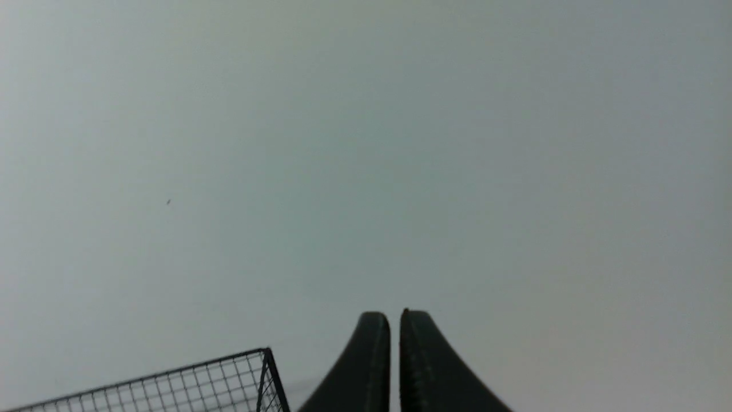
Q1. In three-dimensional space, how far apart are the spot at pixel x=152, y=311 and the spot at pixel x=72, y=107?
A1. 9.1 inches

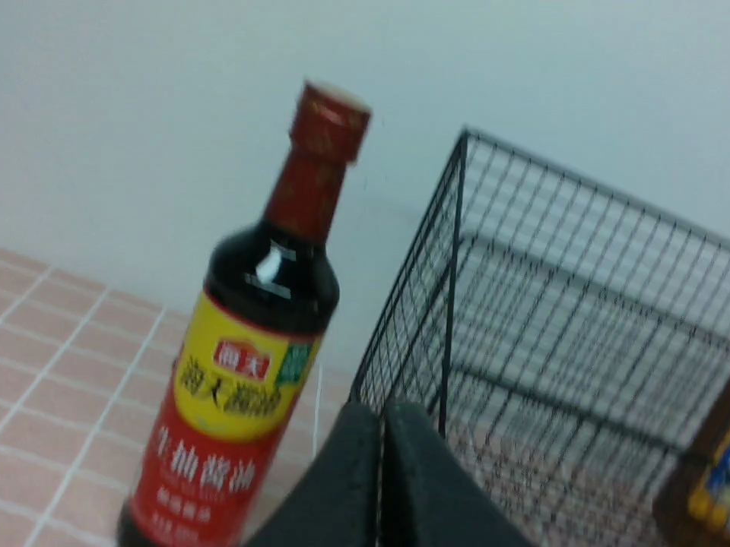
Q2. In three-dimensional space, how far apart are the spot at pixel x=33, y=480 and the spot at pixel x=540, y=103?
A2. 17.1 inches

